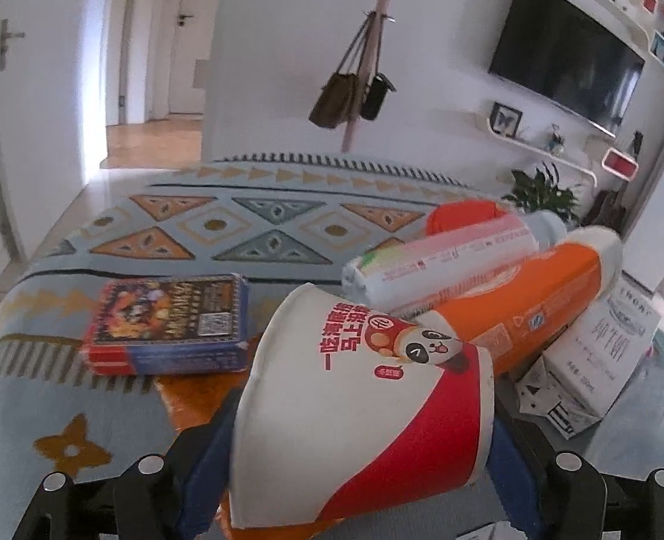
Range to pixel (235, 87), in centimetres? 154cm.
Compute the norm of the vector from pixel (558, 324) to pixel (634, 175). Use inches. 111in.
